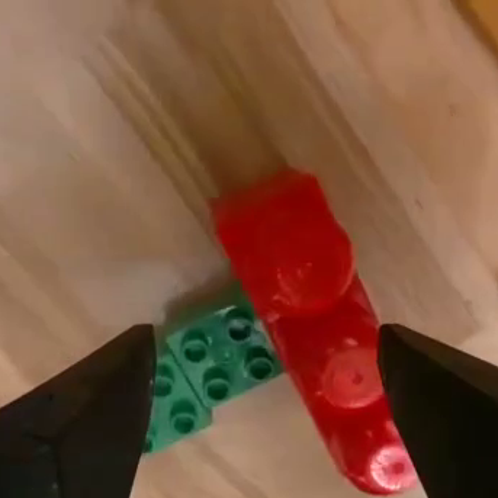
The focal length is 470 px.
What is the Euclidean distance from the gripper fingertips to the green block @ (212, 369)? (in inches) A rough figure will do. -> roughly 2 in
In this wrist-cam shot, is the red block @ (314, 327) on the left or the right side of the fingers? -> right
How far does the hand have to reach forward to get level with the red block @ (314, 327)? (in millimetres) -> roughly 19 mm
